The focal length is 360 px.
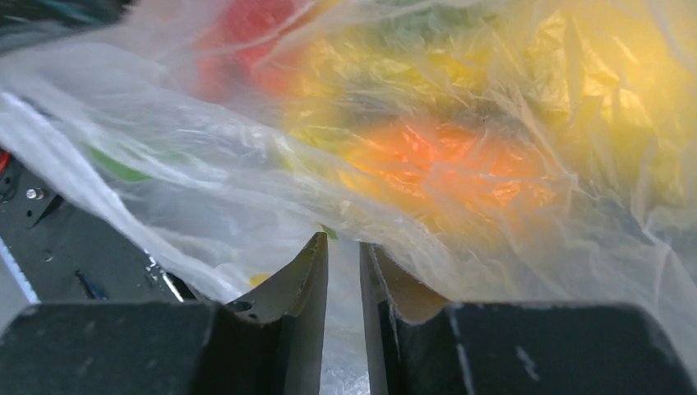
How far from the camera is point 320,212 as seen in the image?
0.761ft

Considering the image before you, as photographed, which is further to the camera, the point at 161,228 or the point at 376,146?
the point at 161,228

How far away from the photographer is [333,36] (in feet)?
0.76

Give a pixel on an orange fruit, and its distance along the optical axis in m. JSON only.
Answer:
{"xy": [436, 164], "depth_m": 0.206}

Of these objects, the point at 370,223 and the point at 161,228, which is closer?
the point at 370,223

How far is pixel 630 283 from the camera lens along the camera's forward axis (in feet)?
0.60

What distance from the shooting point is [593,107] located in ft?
0.61

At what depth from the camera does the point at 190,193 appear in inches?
10.76

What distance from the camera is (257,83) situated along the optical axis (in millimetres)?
251

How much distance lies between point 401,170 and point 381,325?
0.15 m

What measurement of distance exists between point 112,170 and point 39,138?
78 mm

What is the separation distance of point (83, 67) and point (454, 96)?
0.30 metres

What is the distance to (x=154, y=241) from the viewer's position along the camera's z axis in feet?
0.90

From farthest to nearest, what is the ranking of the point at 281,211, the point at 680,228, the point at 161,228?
the point at 161,228 > the point at 281,211 > the point at 680,228

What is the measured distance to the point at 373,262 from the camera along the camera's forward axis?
4.14 inches

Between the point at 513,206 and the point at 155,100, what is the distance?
27.0 cm

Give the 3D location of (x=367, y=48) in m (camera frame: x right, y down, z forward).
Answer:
(0.013, -0.095, 0.224)

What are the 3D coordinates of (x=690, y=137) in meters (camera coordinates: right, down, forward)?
(0.168, -0.030, 0.173)
